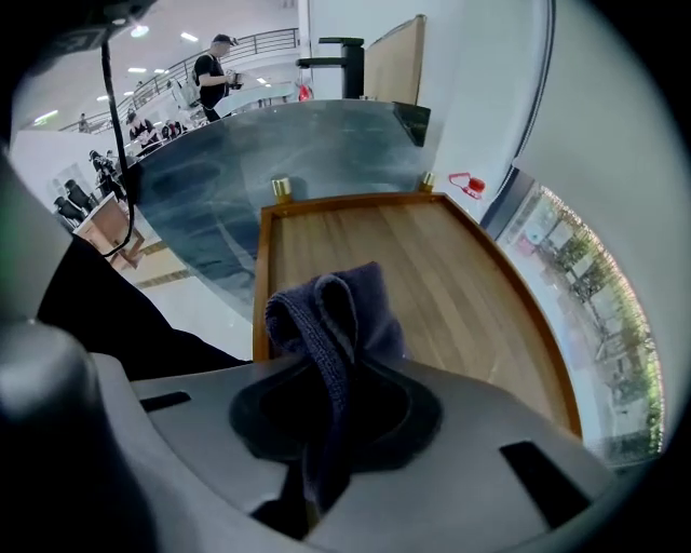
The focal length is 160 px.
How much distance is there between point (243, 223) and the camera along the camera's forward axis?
257 mm

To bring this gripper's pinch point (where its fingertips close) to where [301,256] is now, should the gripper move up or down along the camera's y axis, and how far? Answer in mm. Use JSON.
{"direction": "up", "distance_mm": 70}

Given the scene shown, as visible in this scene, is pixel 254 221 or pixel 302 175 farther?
pixel 254 221

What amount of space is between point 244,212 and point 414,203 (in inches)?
11.07

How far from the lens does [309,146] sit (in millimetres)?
189

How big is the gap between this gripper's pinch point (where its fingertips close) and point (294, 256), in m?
0.104

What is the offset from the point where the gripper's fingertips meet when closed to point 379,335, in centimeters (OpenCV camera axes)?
(3.2, -0.9, 0.1)

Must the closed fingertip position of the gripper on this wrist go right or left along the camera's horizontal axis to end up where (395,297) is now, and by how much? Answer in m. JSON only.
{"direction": "right", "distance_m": 0.057}

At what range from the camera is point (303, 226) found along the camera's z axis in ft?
0.642

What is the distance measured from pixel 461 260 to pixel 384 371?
0.575 feet

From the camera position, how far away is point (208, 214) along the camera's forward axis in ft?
0.733

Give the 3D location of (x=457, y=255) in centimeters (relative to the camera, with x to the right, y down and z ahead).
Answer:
(14.5, -2.1, 18.0)

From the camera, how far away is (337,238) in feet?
0.611

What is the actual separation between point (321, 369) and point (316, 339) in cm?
1.7

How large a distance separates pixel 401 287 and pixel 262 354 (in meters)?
0.135

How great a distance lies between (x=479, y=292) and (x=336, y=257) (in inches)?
6.59

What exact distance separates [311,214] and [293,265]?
8.5cm

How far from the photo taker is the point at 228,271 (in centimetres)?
33.9

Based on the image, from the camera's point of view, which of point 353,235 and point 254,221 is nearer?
point 353,235

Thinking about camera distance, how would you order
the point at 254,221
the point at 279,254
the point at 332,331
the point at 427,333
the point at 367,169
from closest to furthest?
the point at 332,331, the point at 427,333, the point at 279,254, the point at 367,169, the point at 254,221

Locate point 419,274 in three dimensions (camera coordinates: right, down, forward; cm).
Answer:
(8.1, 0.3, 16.3)

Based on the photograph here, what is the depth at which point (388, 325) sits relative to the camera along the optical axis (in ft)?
0.371

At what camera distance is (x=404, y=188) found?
26.7 cm

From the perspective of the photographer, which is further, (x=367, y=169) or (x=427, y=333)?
(x=367, y=169)

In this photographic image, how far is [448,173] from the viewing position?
0.256 meters

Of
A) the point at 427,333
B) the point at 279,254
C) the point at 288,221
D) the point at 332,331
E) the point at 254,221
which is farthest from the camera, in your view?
the point at 254,221

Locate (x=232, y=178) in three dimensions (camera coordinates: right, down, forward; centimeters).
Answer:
(-16.4, -13.9, 19.4)
